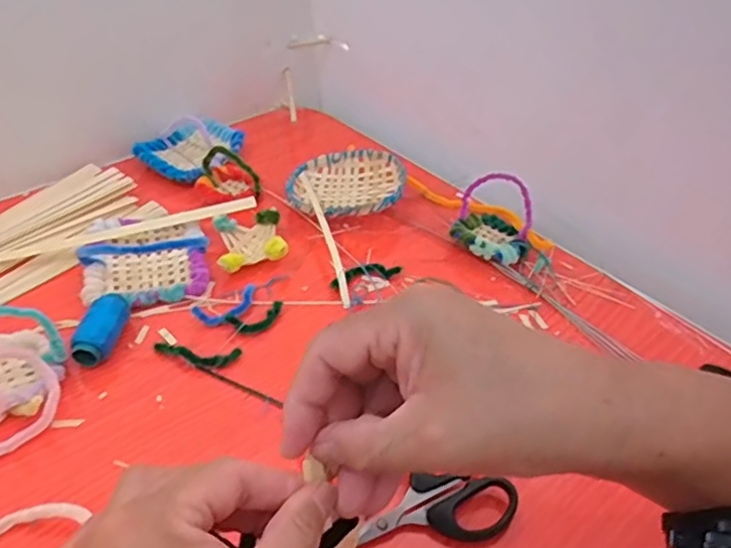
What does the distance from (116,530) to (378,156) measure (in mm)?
467

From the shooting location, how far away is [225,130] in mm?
649

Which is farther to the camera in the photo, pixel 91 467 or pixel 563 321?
pixel 563 321

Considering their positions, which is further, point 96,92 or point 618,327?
point 96,92

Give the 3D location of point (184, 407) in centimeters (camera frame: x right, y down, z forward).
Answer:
(-11.7, 8.6, 40.6)

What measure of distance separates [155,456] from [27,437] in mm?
79

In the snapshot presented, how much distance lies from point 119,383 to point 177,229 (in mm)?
164

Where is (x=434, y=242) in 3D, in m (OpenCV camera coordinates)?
(0.061, -0.028, 0.558)

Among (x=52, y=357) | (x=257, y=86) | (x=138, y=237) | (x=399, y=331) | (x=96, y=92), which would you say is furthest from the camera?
(x=257, y=86)

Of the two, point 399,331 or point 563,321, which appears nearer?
point 399,331

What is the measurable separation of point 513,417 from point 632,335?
32.2cm

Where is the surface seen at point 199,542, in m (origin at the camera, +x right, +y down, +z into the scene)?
(-0.053, 0.087, 0.203)

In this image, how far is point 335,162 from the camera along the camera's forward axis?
0.621 m

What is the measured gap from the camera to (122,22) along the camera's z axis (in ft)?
1.934

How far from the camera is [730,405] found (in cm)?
23.4

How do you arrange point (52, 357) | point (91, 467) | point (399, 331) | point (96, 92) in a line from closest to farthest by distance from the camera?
1. point (399, 331)
2. point (91, 467)
3. point (52, 357)
4. point (96, 92)

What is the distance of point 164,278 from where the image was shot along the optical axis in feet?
1.624

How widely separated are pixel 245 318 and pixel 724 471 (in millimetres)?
332

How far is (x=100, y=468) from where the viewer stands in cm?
37.0

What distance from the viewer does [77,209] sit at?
542 mm

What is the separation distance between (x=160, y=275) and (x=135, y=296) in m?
0.035

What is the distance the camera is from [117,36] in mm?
592

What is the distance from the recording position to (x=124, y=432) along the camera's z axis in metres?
0.390
